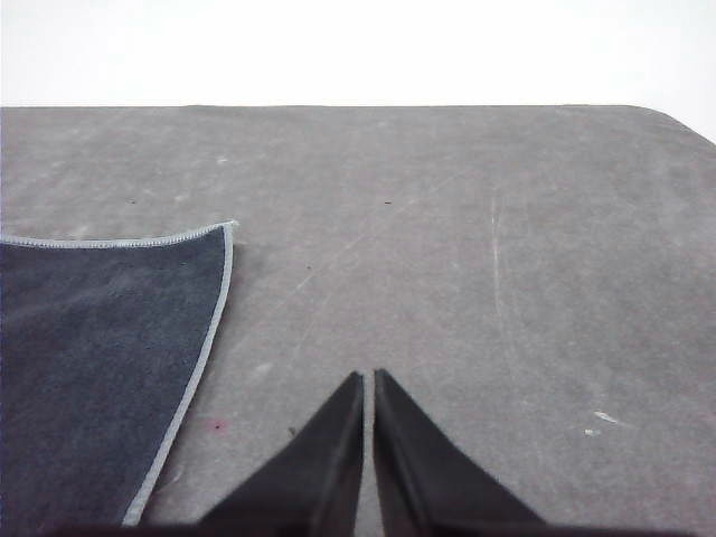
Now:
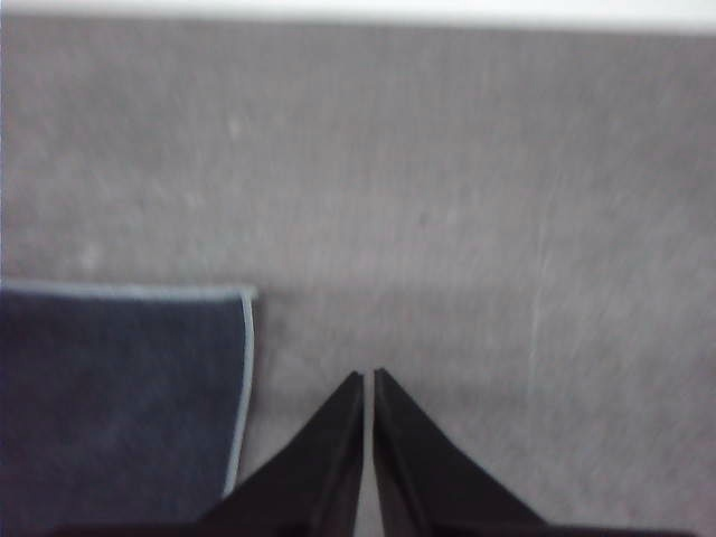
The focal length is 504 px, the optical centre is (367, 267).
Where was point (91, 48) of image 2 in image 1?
[100, 124]
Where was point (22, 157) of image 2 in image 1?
[28, 179]
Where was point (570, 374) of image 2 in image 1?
[533, 284]
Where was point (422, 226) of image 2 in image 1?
[387, 205]
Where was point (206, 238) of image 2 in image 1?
[190, 218]
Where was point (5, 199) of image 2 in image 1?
[5, 202]
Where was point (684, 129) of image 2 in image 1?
[602, 149]
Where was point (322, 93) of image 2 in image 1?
[298, 141]
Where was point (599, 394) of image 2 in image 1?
[563, 295]
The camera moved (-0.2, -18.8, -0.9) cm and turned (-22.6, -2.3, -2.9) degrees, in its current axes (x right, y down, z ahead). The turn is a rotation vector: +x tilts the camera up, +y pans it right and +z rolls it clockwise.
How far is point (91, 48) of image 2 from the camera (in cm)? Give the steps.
In image 1: (100, 124)
Lens distortion: small
With the camera's turn undone = (100, 124) rotated by (22.6, 2.3, 2.9) degrees = (82, -143)
Parallax in y = -143 - 48 = -191 px
Pixels from centre = -143 - 267 = -410 px
Depth = (focal length · move down - pixels from centre · move ahead) / parallax = (504 · (-18.8) - (-410) · (-0.9)) / (-191) = (-9475.2 - 369) / (-191) = -9844.2 / (-191) = 51.5 cm
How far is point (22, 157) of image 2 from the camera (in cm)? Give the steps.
In image 1: (28, 179)
Lens distortion: small
With the camera's turn undone = (28, 179) rotated by (22.6, 2.3, 2.9) degrees = (13, -69)
Parallax in y = -69 - 157 = -226 px
Pixels from centre = -69 - 267 = -336 px
Depth = (focal length · move down - pixels from centre · move ahead) / parallax = (504 · (-18.8) - (-336) · (-0.9)) / (-226) = (-9475.2 - 302.4) / (-226) = -9777.6 / (-226) = 43.3 cm
